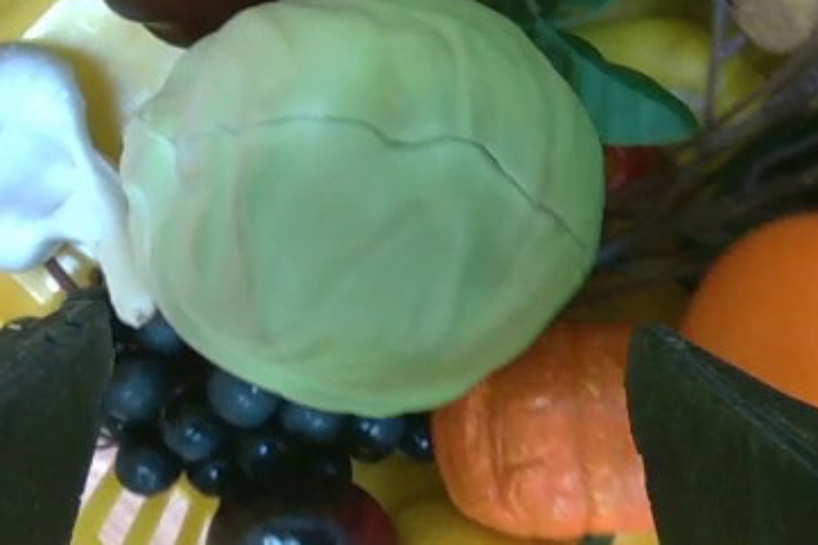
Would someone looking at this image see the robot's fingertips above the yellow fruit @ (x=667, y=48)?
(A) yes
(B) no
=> (B) no
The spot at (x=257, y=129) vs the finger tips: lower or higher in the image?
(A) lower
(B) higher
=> (B) higher
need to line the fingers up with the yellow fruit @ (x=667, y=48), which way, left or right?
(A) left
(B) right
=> (B) right
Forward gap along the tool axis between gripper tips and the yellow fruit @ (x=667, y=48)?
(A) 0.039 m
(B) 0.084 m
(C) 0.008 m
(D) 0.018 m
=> (B) 0.084 m
